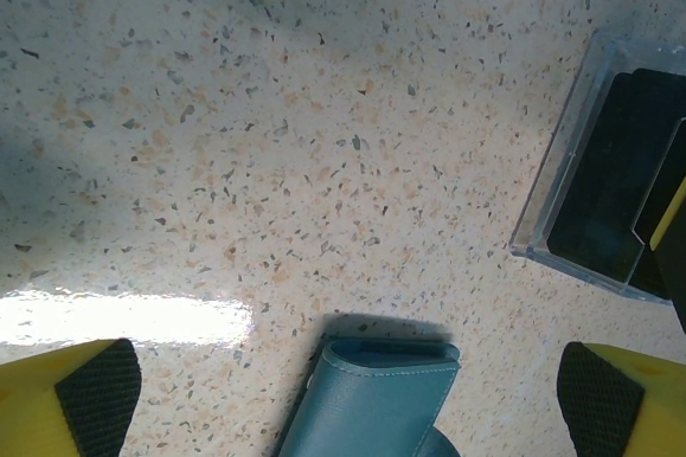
To get the rack at (608, 174) out of the picture by the longest sideways route, do I slide it right or left?
1) right
2) left
2)

Moving the rack at (608, 174) which way, right or left, would make it less off-centre in the picture?
1) right
2) left
2)

